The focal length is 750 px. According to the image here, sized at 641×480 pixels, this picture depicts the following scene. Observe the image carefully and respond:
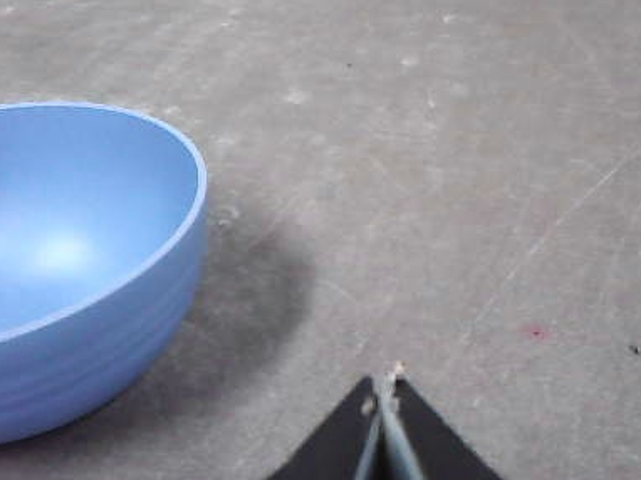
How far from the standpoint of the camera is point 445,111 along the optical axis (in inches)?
17.49

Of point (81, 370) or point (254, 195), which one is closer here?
point (81, 370)

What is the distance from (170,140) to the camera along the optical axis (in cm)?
29.1

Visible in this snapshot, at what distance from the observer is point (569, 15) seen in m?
0.557

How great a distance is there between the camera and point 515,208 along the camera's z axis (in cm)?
35.9

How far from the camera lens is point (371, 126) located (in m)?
0.434

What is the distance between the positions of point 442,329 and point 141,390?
0.116 meters

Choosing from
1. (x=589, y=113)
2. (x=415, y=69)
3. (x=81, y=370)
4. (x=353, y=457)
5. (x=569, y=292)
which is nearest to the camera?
(x=353, y=457)

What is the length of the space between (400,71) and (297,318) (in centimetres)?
24.2

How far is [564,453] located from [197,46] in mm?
399

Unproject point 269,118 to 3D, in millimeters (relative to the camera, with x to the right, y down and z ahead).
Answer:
(-30, -72, 451)

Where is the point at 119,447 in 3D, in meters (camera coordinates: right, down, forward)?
(-0.068, 0.071, 0.264)

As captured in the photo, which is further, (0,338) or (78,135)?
(78,135)

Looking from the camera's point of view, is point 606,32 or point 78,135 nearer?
point 78,135

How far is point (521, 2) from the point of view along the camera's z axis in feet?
1.921

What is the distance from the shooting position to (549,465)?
242 millimetres

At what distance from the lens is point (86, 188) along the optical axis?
12.91 inches

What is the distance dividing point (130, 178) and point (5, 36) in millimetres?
321

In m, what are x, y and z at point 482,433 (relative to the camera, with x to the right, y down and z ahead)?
(0.055, 0.066, 0.254)

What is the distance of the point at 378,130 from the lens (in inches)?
17.00

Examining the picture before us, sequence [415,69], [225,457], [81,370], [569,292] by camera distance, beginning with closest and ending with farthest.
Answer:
[81,370] < [225,457] < [569,292] < [415,69]

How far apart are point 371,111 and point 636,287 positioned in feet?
0.655
